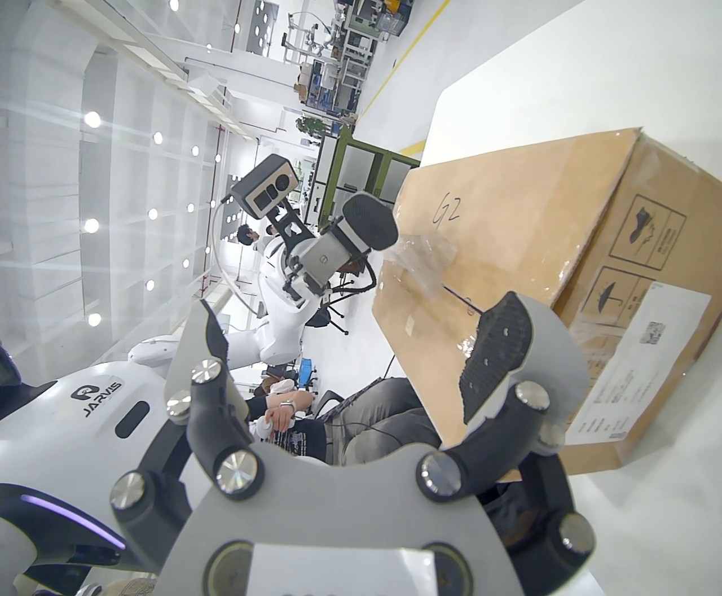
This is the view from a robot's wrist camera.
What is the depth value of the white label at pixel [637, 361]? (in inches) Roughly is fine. I'd estimate 7 inches.
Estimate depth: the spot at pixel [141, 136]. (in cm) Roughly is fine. Roughly 436 centimetres.
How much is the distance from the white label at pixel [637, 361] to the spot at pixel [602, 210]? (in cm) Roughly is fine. I'd say 12 centimetres.
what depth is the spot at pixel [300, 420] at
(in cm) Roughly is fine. 106 centimetres, roughly.
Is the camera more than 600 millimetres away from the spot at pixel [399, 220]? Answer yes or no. no
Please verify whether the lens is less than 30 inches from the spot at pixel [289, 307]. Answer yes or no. yes
